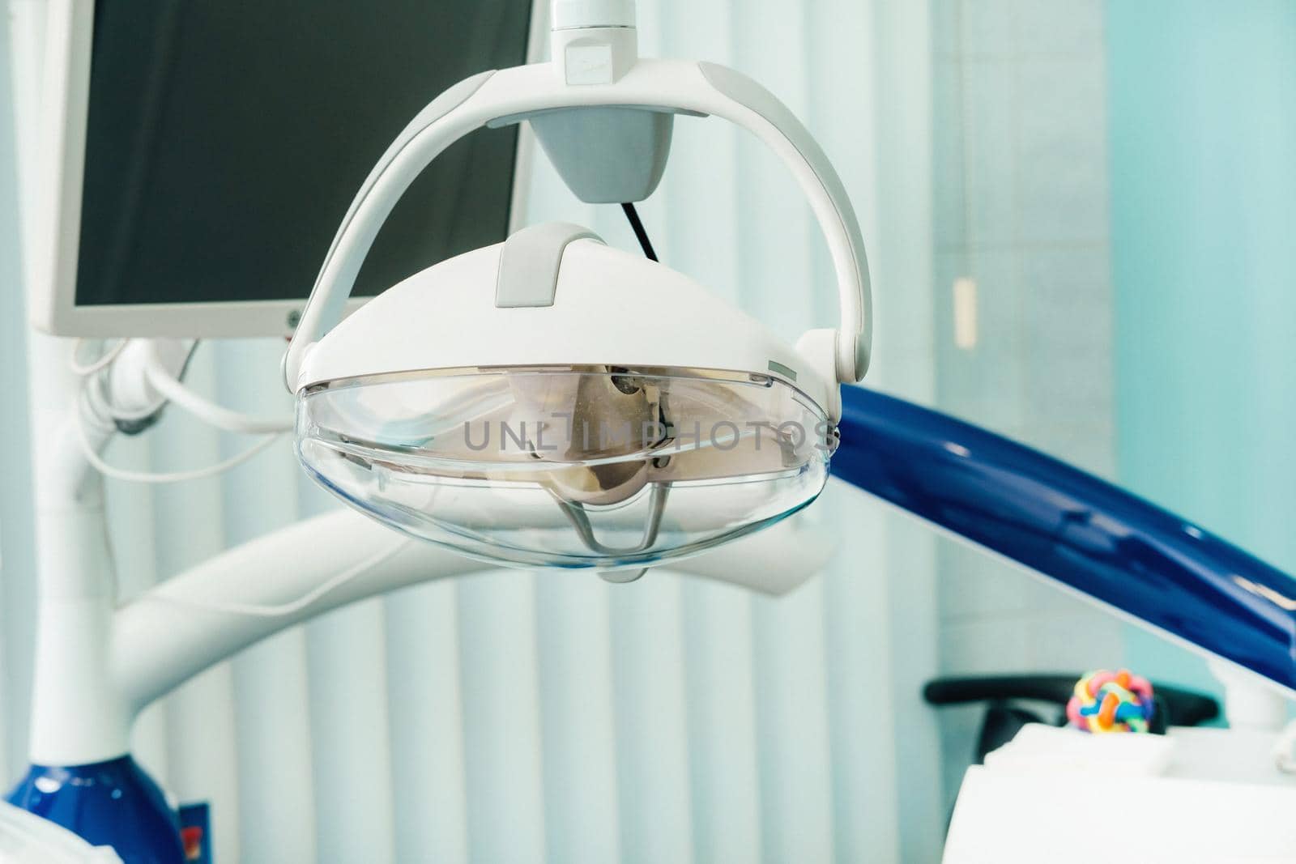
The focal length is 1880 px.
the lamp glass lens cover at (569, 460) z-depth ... 0.85 m
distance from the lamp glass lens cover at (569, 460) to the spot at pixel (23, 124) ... 1.26 m
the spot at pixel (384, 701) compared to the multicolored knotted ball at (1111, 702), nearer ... the multicolored knotted ball at (1111, 702)
